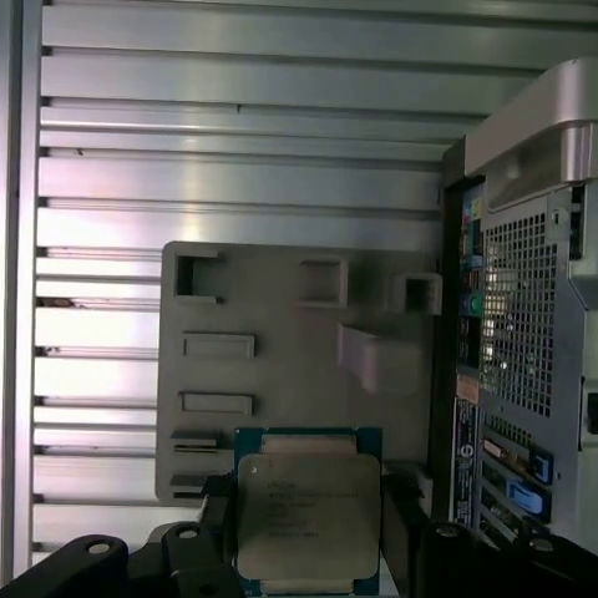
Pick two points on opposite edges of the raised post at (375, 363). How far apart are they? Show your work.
Physical size ≈ 2.8 cm
Opposite edges: (369, 391), (382, 338)
Size in the image = √((382 − 369)² + (391 − 338)²) = 55 px
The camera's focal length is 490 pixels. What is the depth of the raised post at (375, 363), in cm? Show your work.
Depth = focal length × physical size / size in the image = 490 × 2.8 / 55 = 24.9 cm
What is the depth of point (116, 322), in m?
0.390
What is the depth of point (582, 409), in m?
0.231
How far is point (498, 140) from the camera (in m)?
0.292
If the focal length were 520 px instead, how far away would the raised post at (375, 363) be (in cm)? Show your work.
Depth = focal length × physical size / size in the image = 520 × 2.8 / 55 = 26.5 cm
